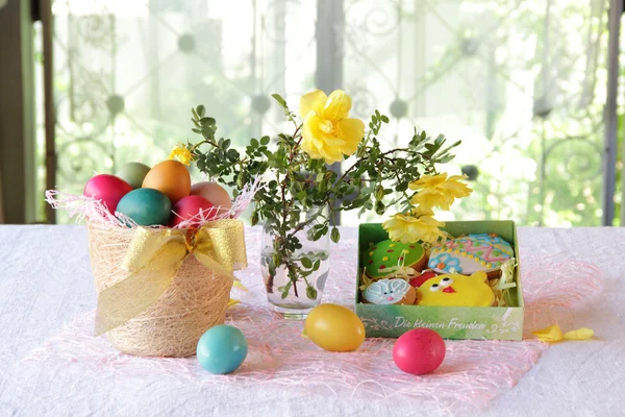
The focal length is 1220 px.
The gold ribbon appears at a camera distance of 3.9 feet.
From one end to the other, the green box with eggs at (x=445, y=314) is roughly 0.6 feet.
The distance between the camera and the green box with eggs at (x=445, y=314) comes out to 4.1 feet.
The real-world width of the glass vase is close to 0.2 feet.
